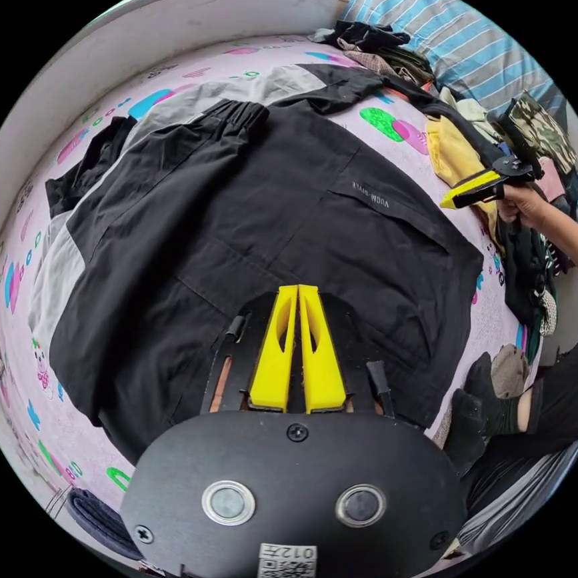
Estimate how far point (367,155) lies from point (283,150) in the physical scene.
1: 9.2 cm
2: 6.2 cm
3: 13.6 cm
3
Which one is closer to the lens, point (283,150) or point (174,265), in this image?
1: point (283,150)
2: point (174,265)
2
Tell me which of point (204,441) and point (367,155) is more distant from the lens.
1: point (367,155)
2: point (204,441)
1
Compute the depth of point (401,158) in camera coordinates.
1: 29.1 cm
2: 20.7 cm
1
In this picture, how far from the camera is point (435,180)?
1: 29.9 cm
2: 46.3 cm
1
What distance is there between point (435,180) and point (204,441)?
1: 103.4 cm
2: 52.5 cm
2
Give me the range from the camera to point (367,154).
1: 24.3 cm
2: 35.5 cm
1
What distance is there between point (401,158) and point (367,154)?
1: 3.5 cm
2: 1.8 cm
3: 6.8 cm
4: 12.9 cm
4
